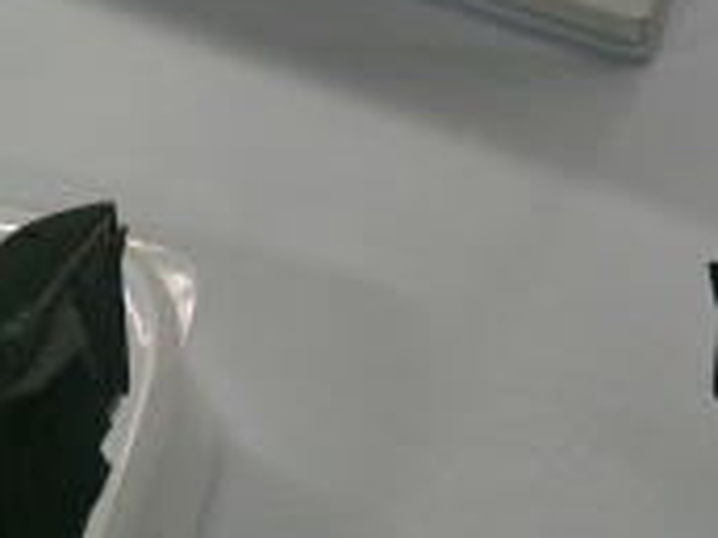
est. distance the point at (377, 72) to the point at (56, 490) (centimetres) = 19.7
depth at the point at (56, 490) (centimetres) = 7.9
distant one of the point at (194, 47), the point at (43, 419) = point at (194, 47)
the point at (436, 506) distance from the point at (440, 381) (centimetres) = 2.9
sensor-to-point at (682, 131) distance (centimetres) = 24.1
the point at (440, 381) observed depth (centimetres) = 21.5
